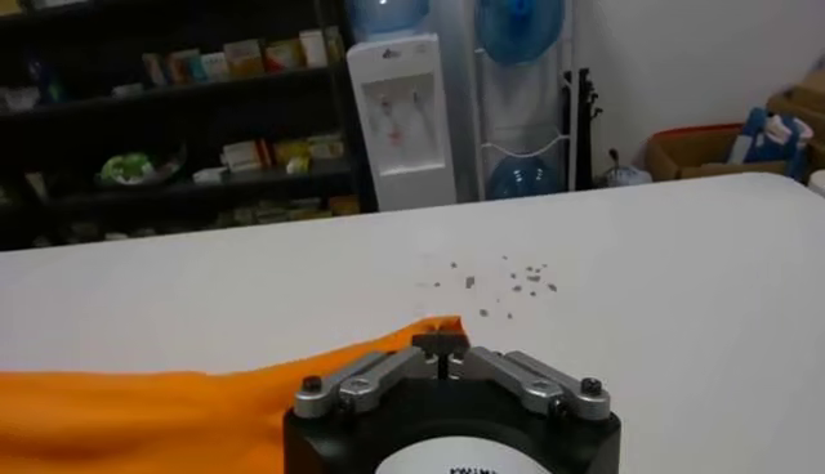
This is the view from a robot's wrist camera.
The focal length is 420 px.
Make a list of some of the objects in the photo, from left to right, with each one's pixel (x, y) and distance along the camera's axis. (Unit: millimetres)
small box: [152, 63]; 1698 mm
black shelf: [172, 93]; 1569 mm
small box: [178, 62]; 1675 mm
small box: [215, 67]; 1654 mm
small box: [244, 58]; 1628 mm
small box: [244, 155]; 1804 mm
black shelf: [248, 183]; 1689 mm
small box: [288, 54]; 1608 mm
small box: [315, 52]; 1454 mm
small box: [321, 147]; 1764 mm
white water dispenser: [397, 83]; 1383 mm
white bottle rack: [563, 50]; 1620 mm
cardboard box: [690, 153]; 1727 mm
blue and white cloth: [765, 137]; 1434 mm

